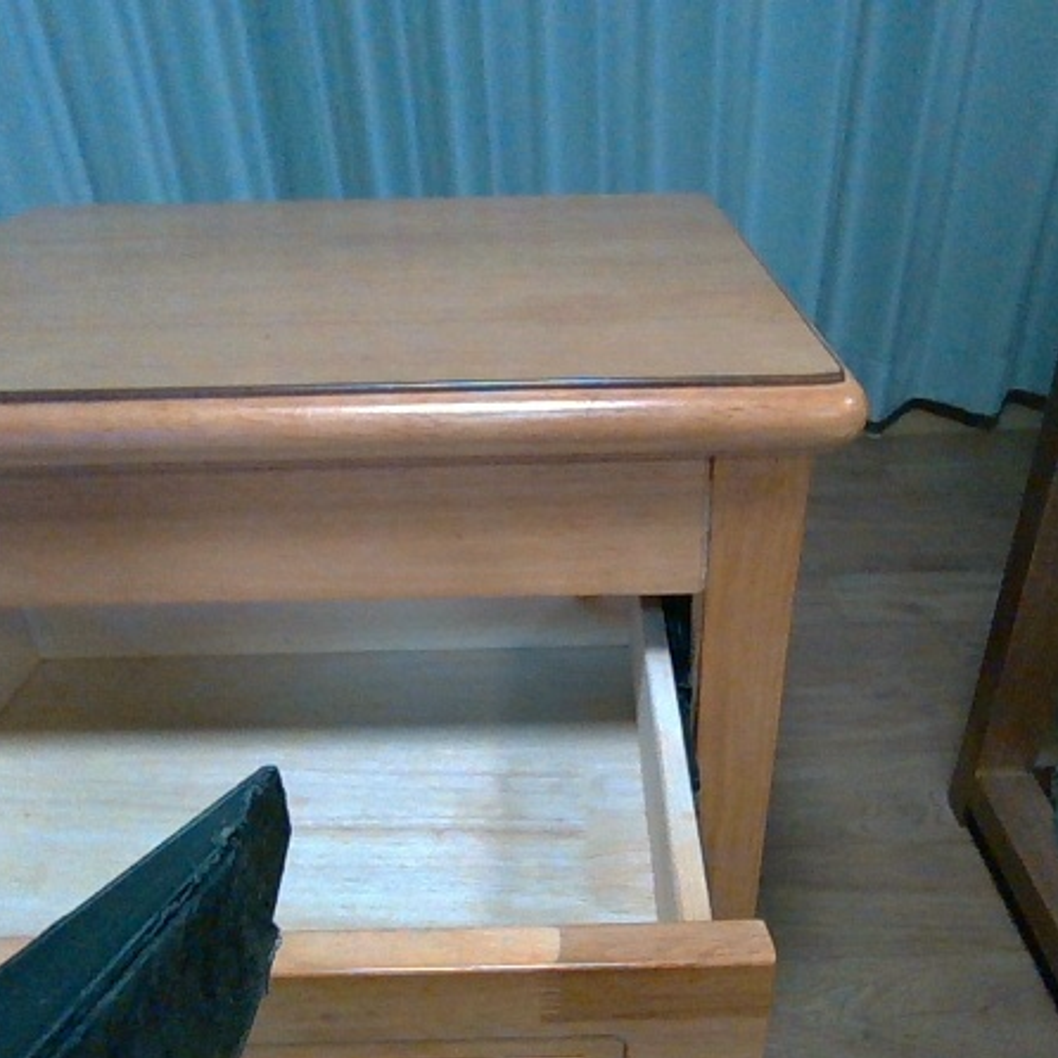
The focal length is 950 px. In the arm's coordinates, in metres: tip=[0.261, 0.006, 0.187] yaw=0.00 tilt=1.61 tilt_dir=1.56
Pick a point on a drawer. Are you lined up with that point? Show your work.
Drawer: at (508, 961)
Going straight down, the gripper lands at: (651, 1032)
Gap right in the image ≈ -0.029 m
Gap up in the image ≈ 0.087 m
Image right, in the arm's axes = (cos(yaw), sin(yaw)) = (cos(0.00), sin(0.00)) = (1.000, 0.000)
Image up, in the arm's axes = (-sin(yaw), cos(yaw)) = (0.000, 1.000)
Move = gap right × image right + gap up × image up = -0.029 × (1.000, 0.000) + 0.087 × (0.000, 1.000) = (-0.029, 0.087) m
Goal = tip + move = (0.261, 0.006) + (-0.029, 0.087) = (0.232, 0.093) m
Distance to move = √((-0.029)² + 0.087²) = 0.092 m
Lined up (within 0.02 m)? 0.092 ≥ 0.02, so no
